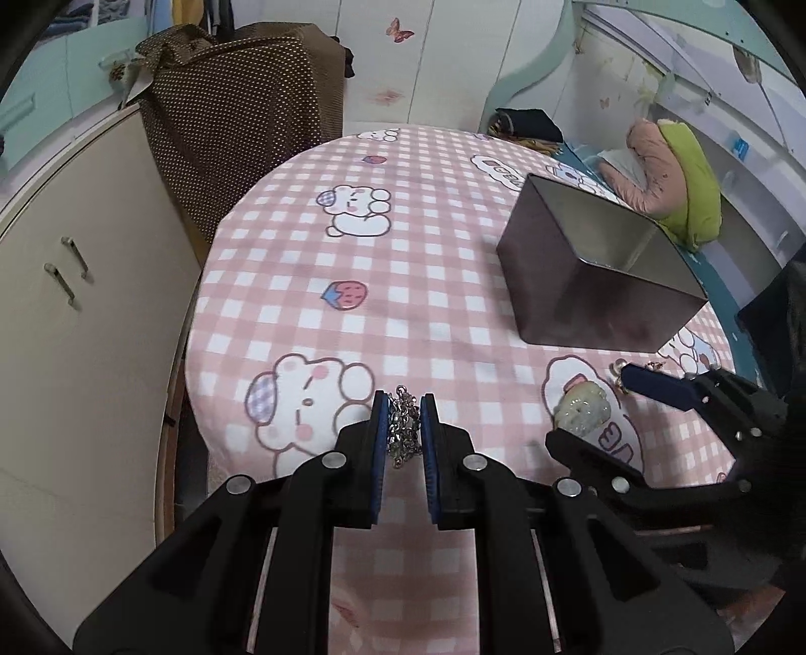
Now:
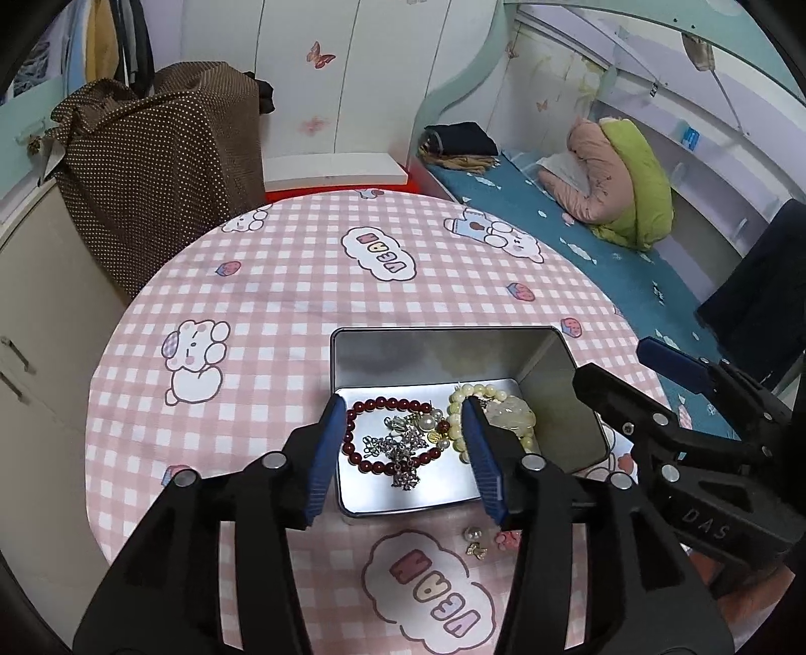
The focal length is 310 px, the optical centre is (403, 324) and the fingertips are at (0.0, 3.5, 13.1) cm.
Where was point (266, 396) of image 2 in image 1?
[438, 239]
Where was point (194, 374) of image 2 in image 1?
[359, 218]
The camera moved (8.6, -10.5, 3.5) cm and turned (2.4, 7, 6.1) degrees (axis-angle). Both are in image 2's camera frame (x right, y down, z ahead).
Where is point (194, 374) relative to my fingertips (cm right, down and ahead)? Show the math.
In image 1: (359, 218)
Lens distortion: too large to triangulate
Estimated depth ≈ 19.1 cm
Right of the camera ≈ -15.7 cm
Down from the camera ≈ 3.8 cm
From the fingertips = (right, down, depth) − fingertips = (-15.7, 3.8, 19.1) − (0.0, 3.5, 13.1) = (-15.7, 0.3, 6.0) cm
Between the fingers? no
